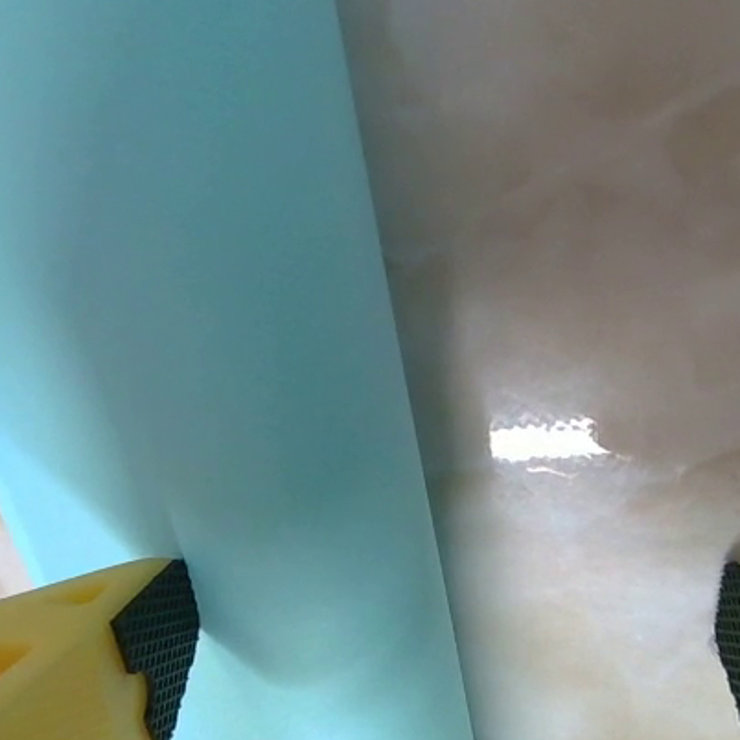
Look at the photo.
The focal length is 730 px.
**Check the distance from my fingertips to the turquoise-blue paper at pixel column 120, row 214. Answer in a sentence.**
The turquoise-blue paper lies roughly 6.2 cm from the fingertips.

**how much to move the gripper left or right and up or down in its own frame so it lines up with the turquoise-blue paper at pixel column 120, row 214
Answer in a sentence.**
The alignment correction needed for the turquoise-blue paper at pixel column 120, row 214 in the gripper frame is 3.9 cm left and 4.7 cm up.

